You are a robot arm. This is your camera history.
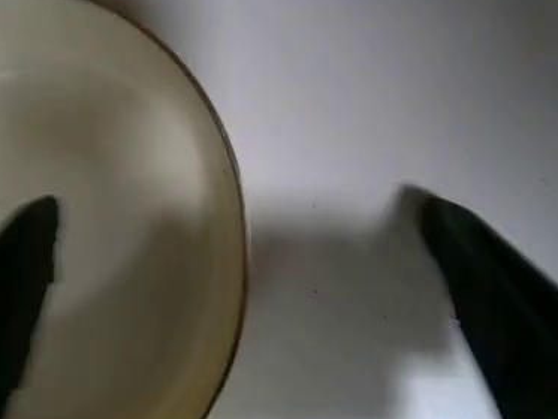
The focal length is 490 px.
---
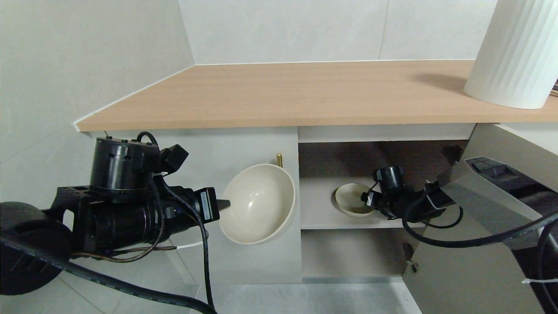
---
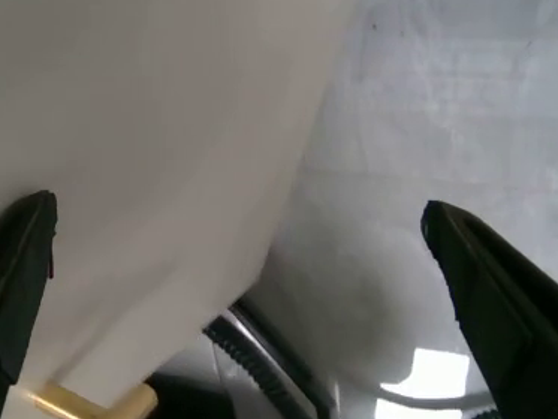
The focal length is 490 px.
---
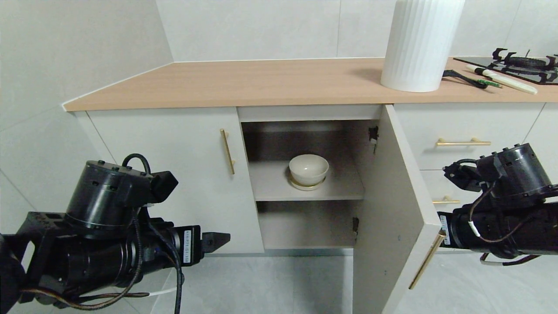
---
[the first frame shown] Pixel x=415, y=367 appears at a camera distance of 0.16 m.
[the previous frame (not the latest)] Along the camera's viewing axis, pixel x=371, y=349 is 0.74 m out.
